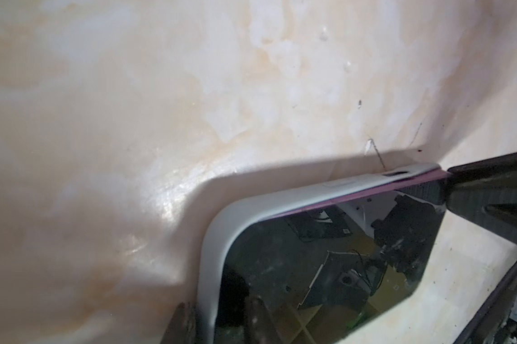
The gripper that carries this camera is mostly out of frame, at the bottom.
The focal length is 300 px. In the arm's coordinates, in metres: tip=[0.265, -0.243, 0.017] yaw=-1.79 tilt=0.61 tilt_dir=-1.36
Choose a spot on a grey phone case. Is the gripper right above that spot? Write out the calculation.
Grey phone case: at (214, 246)
Spot straight below the gripper: (216, 322)
Gap right in the image ≈ -0.001 m
Gap up in the image ≈ 0.024 m
Image right, in the arm's axes = (cos(yaw), sin(yaw)) = (cos(-1.79), sin(-1.79)) = (-0.217, -0.976)
Image up, in the arm's axes = (-sin(yaw), cos(yaw)) = (0.976, -0.217)
Move = gap right × image right + gap up × image up = -0.001 × (-0.217, -0.976) + 0.024 × (0.976, -0.217) = (0.024, -0.004) m
Target = tip + move = (0.265, -0.243) + (0.024, -0.004) = (0.289, -0.247) m
Length of the move = √(0.024² + (-0.004)²) = 0.024 m
Lined up (within 0.02 m)? 0.024 ≥ 0.02, so no
